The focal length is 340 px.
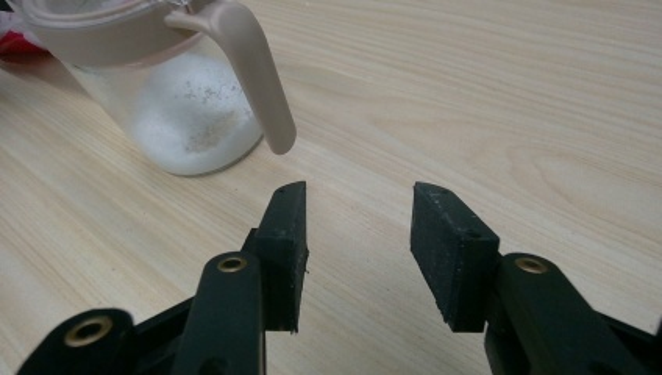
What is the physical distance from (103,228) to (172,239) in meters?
0.042

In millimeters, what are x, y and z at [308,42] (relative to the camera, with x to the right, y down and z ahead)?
(-16, -108, 253)

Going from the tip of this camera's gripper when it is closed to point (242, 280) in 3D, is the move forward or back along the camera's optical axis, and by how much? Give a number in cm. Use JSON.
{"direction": "back", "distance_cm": 4.8}

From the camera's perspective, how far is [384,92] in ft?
0.704

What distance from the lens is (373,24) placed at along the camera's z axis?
25.7cm

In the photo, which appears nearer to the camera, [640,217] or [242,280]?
[242,280]

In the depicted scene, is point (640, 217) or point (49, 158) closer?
point (640, 217)

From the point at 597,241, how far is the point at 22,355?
0.258 m

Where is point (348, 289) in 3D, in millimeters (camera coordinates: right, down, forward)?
(8, 45, 149)

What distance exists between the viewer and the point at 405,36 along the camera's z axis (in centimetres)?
24.5

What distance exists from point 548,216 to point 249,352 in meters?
0.158

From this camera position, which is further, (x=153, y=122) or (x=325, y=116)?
(x=325, y=116)

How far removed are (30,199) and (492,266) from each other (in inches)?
9.68

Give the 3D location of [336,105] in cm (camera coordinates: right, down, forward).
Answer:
(0.4, -5.1, 21.3)

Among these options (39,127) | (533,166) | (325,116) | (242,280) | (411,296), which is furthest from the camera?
(39,127)

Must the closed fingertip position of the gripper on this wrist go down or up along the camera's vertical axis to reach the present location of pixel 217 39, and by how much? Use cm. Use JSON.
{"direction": "up", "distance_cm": 5.8}

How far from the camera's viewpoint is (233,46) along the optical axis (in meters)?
0.119

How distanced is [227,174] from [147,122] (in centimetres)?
4.9

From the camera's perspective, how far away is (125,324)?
0.057m

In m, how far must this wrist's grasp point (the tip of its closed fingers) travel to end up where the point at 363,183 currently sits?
0.067

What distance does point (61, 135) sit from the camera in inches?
8.94

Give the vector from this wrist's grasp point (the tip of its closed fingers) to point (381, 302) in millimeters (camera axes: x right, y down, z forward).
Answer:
(13, 42, 32)

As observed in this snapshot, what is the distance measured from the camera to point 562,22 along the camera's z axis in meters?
0.234

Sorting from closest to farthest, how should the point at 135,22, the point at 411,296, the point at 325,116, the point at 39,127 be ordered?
the point at 135,22 → the point at 411,296 → the point at 325,116 → the point at 39,127

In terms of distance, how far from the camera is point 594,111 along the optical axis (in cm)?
18.8

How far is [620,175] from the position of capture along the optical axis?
6.49 inches

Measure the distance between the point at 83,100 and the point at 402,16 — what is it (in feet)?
0.803
